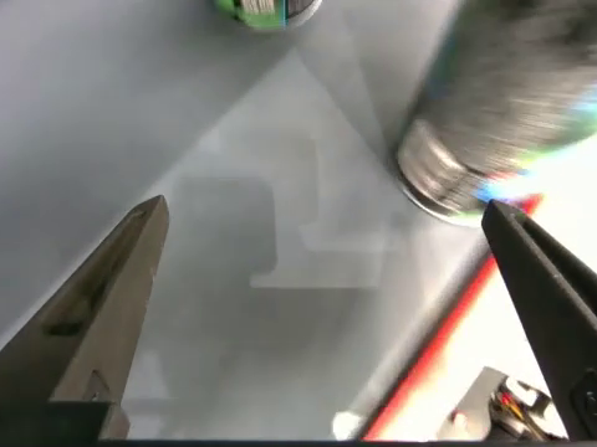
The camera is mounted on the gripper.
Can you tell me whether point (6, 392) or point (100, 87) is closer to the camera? Point (6, 392).
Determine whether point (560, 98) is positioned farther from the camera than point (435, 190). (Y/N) N.
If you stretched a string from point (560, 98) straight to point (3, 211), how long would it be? Approximately 23.0 centimeters.
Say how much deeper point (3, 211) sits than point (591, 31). Approximately 11.3 centimeters.
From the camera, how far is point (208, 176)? Approximately 20.0 centimeters.
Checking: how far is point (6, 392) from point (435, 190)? Approximately 15.1 centimeters.
